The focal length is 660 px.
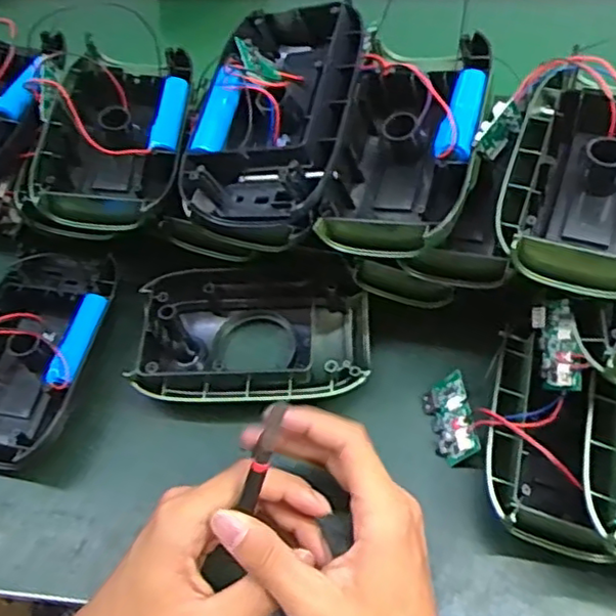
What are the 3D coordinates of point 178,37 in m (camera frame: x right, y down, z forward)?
(-0.220, -0.461, 1.116)

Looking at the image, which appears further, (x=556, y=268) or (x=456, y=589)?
(x=456, y=589)

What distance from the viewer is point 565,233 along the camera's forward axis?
357 mm

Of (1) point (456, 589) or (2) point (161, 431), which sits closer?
(1) point (456, 589)

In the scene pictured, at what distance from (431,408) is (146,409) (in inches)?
7.64

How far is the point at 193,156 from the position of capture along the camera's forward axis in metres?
0.391

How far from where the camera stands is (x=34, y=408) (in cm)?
45.7

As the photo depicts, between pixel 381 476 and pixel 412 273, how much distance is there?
0.444ft

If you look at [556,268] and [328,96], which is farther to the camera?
[328,96]

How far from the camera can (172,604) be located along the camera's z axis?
1.069 feet

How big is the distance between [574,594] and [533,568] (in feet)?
0.082

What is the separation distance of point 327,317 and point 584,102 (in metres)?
0.219

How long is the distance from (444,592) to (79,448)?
0.829 ft

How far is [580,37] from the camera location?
1095 millimetres

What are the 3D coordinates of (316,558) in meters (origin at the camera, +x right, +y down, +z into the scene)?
(0.005, 0.130, 0.343)

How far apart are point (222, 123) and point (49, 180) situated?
0.385ft

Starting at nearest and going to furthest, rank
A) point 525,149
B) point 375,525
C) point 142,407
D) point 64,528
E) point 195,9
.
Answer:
1. point 375,525
2. point 525,149
3. point 64,528
4. point 142,407
5. point 195,9

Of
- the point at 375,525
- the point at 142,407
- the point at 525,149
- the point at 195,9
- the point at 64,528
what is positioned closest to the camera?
the point at 375,525

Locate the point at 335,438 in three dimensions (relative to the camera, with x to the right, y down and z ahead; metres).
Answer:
(0.014, 0.067, 0.339)

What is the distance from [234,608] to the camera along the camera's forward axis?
32.3 cm

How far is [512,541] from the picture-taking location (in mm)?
393

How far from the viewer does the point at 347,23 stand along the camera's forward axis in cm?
41.0

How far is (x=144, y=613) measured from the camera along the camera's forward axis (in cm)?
32.7
